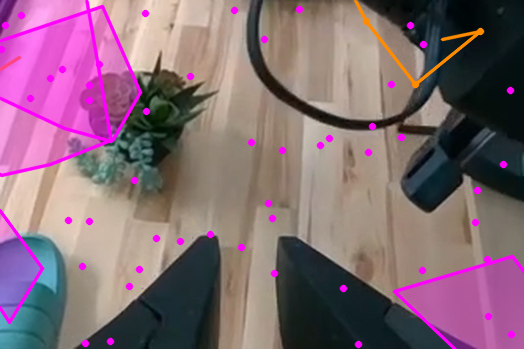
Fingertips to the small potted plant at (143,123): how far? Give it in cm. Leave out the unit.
40.9
